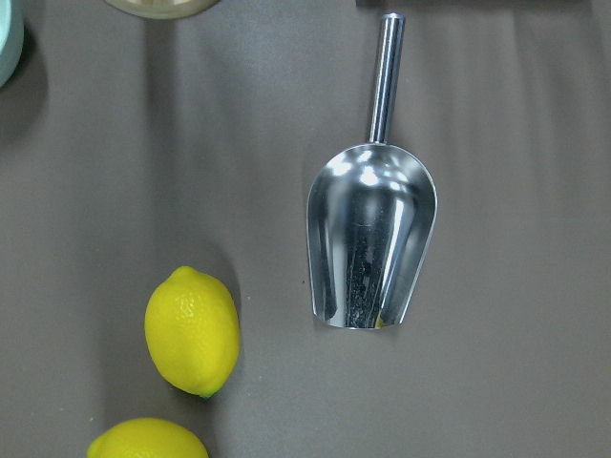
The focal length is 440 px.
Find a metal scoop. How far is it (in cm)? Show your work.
Pixel: (372, 200)
Edges: (321, 170), (426, 170)
Apparent span = 426 - 321 = 105 px
Actual span ≈ 7.6 cm
Distance = focal length * actual span / apparent span = 440 * 7.6 / 105 = 31.8 cm
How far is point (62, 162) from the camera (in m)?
0.35
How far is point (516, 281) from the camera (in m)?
0.37
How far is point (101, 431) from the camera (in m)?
0.34
